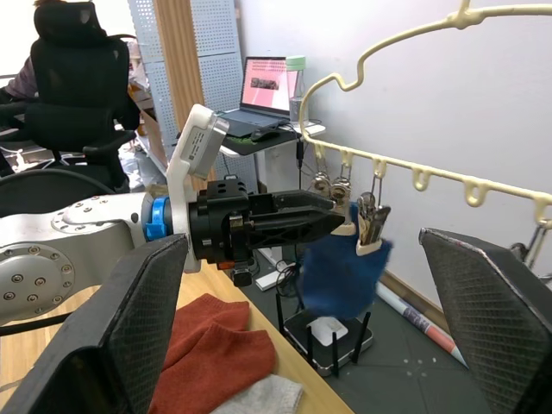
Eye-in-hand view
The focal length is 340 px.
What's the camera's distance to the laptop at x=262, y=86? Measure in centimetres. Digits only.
139.7
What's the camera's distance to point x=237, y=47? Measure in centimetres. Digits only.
162.8
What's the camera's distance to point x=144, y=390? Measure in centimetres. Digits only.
7.1
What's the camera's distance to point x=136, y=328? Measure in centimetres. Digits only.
6.8
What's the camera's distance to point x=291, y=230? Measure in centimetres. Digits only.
23.8
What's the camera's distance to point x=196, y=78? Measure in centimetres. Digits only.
47.2
